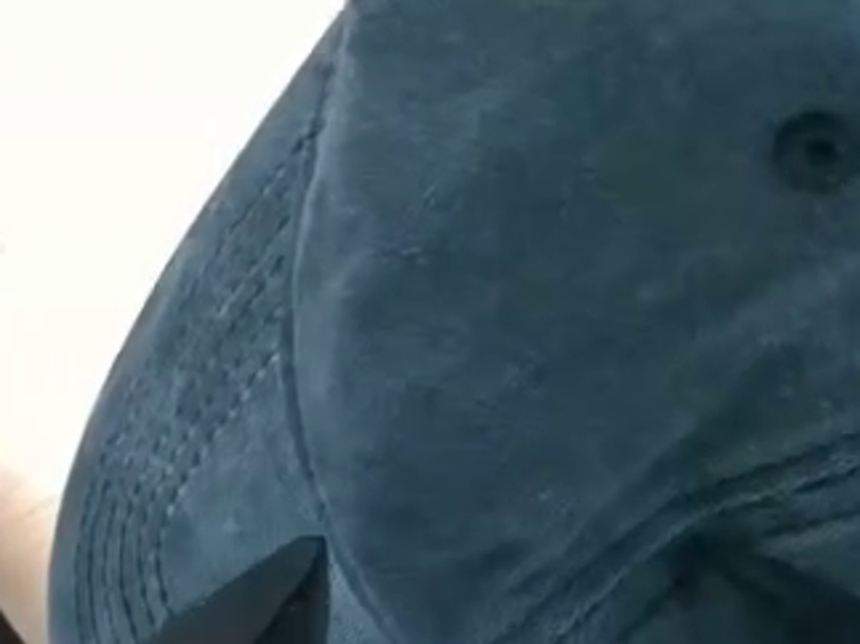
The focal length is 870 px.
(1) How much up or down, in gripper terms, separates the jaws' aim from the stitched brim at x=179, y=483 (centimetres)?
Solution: 0.4 cm up
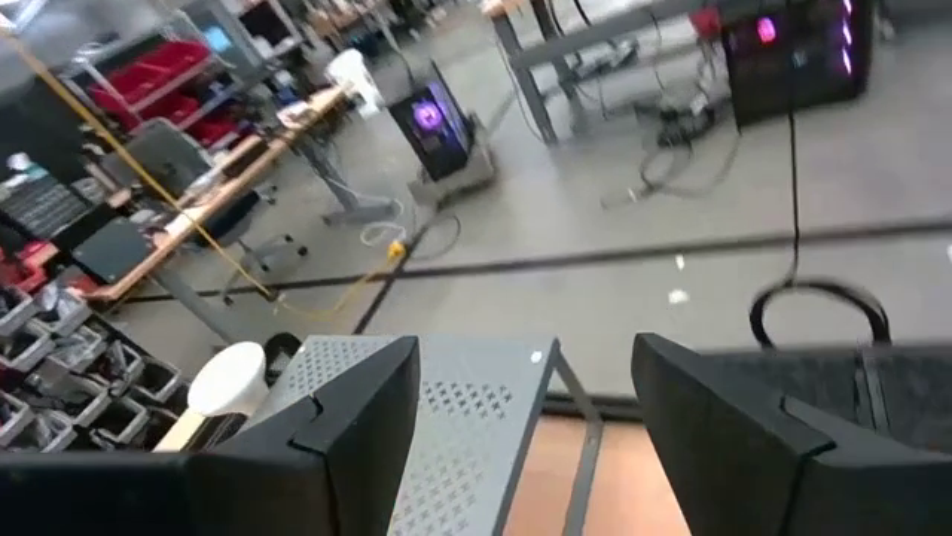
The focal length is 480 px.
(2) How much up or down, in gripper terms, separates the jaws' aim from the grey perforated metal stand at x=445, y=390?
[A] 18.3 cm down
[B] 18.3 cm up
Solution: A
